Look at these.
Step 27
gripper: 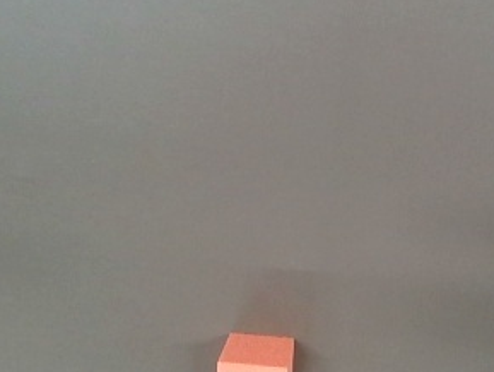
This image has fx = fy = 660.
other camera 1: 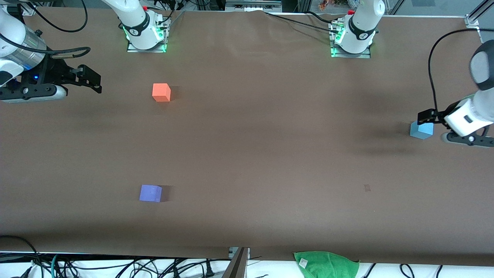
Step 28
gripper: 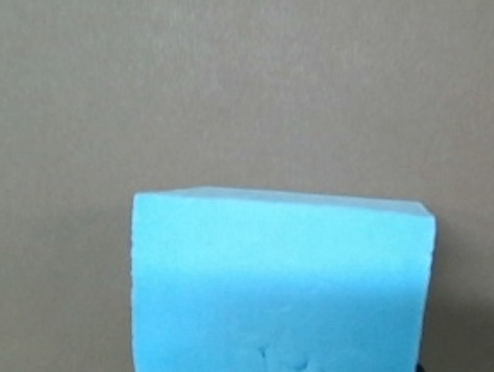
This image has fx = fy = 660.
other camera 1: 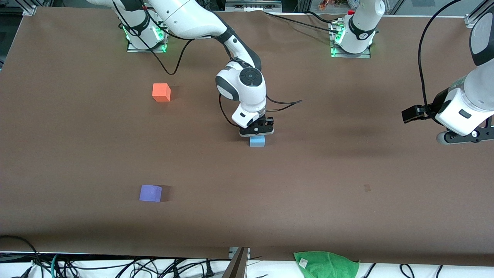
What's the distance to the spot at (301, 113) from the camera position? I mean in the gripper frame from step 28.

The depth is 19.5 centimeters.

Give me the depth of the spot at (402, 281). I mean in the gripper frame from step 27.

Roughly 59.3 centimeters from the viewpoint.

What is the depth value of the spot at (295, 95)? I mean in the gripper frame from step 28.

Approximately 19.5 centimeters.

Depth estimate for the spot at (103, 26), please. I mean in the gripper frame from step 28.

20.6 centimeters, roughly.

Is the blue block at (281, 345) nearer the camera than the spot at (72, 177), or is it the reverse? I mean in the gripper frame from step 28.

The blue block at (281, 345), I think.

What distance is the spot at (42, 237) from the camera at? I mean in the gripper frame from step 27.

Depth: 63.5 centimeters.

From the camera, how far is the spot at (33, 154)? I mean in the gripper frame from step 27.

I'd say 61.9 centimeters.

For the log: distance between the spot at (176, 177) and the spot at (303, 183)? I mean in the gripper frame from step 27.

Around 11.3 centimeters, point to point.

